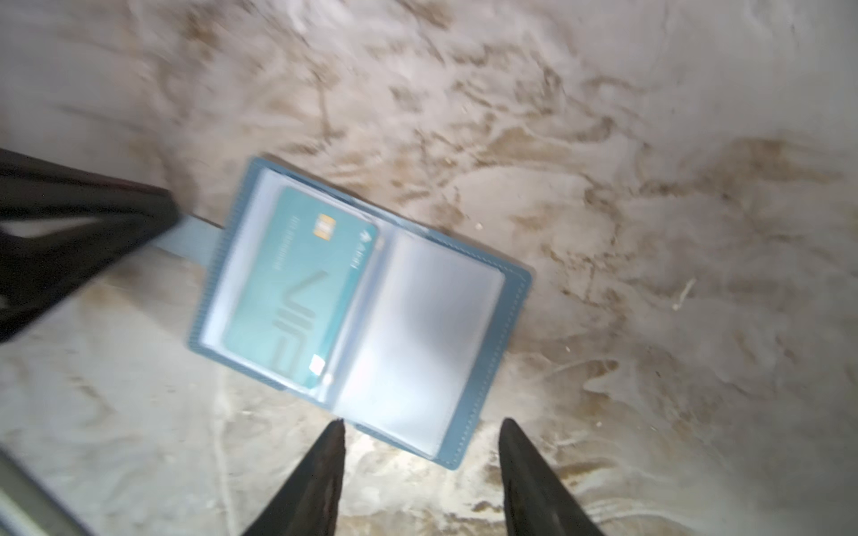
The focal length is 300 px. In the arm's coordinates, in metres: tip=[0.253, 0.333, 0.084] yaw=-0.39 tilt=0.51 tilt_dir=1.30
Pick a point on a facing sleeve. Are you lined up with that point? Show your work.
Facing sleeve: at (418, 334)
Spot straight below the gripper: (432, 377)
Error right in the picture ≈ -0.007 m
Error up in the picture ≈ 0.021 m
Picture right, in the arm's axes = (cos(yaw), sin(yaw)) = (cos(-0.39), sin(-0.39)) = (0.925, -0.380)
Picture up, in the arm's axes = (-sin(yaw), cos(yaw)) = (0.380, 0.925)
Move = error right * picture right + error up * picture up = -0.007 * (0.925, -0.380) + 0.021 * (0.380, 0.925) = (0.002, 0.022) m
Target = tip + move = (0.253, 0.333) + (0.002, 0.022) = (0.255, 0.355) m
Distance to move = sqrt(0.002^2 + 0.022^2) = 0.022 m
Lined up (within 0.02 m)? 0.022 >= 0.02, so no
